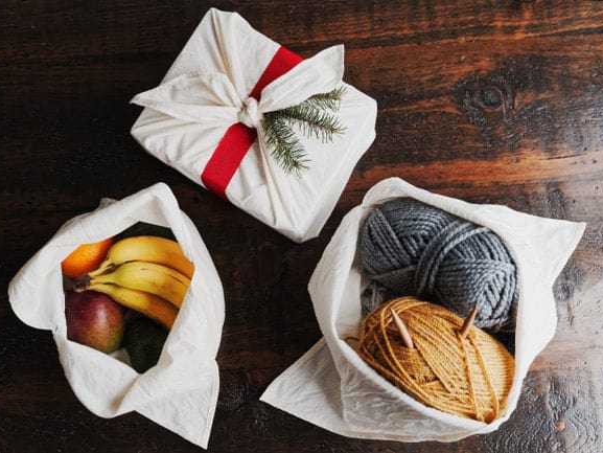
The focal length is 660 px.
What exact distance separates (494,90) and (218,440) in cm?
63

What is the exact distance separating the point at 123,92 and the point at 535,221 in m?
0.61

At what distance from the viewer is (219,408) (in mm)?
897

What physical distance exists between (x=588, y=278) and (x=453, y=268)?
0.29 meters

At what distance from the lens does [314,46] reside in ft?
3.16

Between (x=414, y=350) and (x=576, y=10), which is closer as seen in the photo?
(x=414, y=350)

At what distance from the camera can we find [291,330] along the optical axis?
91 centimetres

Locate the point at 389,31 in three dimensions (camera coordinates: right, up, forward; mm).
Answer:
(128, 284, 960)

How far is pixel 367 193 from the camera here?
86 centimetres

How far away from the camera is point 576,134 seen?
946mm

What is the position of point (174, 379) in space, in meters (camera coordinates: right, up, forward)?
(-0.15, -0.18, 0.78)

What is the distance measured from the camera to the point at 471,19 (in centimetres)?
96

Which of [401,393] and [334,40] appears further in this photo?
[334,40]

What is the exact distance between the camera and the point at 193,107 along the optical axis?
82 centimetres

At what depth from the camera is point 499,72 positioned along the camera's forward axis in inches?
37.6

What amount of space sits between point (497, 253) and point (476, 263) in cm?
3

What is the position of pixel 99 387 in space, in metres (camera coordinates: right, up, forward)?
(-0.24, -0.19, 0.79)

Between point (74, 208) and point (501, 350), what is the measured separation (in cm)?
61

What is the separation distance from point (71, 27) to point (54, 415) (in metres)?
0.57

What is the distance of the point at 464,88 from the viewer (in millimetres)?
951

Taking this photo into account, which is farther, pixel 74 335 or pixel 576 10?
pixel 576 10
